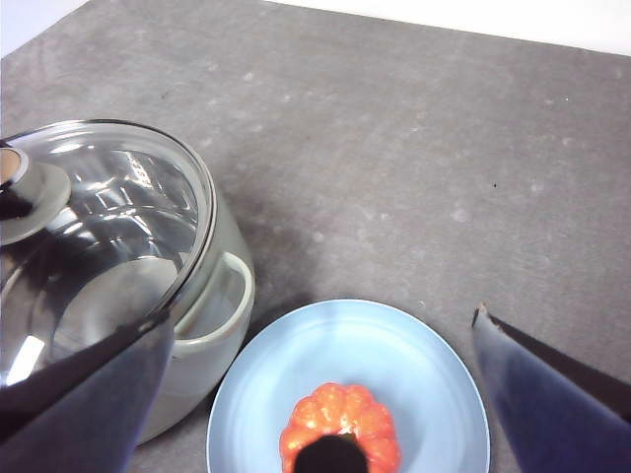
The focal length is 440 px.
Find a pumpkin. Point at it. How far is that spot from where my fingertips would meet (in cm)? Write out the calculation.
Where the fingertips would meet: pixel (322, 320), depth ≈ 13.4 cm
Pumpkin: pixel (340, 425), depth ≈ 28.6 cm
Ahead = object depth - fingertip depth = 28.6 - 13.4 = 15.2 cm
Right of the fingertips ≈ 1.1 cm
Down from the fingertips ≈ 9.6 cm
Distance = sqrt(ahead^2 + right^2 + down^2) = sqrt(15.2^2 + 1.1^2 + 9.6^2) = 18.0 cm
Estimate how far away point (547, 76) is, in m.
0.565
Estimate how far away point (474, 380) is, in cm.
35.2
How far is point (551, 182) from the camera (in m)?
0.461
